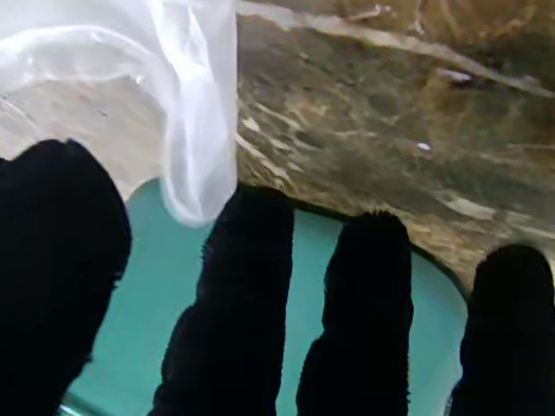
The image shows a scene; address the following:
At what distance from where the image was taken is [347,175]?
200mm

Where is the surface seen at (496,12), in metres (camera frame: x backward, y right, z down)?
(-0.107, 0.036, -0.032)

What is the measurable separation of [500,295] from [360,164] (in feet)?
0.223

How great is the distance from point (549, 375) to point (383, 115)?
0.226ft

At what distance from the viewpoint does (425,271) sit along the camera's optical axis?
0.232 m

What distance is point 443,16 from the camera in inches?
4.48

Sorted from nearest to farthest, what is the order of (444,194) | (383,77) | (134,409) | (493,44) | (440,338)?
1. (493,44)
2. (383,77)
3. (444,194)
4. (134,409)
5. (440,338)

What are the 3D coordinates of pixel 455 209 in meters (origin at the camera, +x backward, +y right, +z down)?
(-0.188, 0.052, 0.001)

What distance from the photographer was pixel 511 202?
16.7cm

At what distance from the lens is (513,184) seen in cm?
15.8

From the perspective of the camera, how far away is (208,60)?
0.468 feet

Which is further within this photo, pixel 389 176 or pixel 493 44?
pixel 389 176

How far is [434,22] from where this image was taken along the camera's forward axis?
11.6 cm

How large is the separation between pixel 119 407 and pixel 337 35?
0.456 ft

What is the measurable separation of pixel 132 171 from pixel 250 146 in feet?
0.381

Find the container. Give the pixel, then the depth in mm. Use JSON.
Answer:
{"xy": [140, 316], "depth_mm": 229}

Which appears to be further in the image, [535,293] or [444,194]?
[444,194]

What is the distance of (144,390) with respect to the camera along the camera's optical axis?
210 millimetres
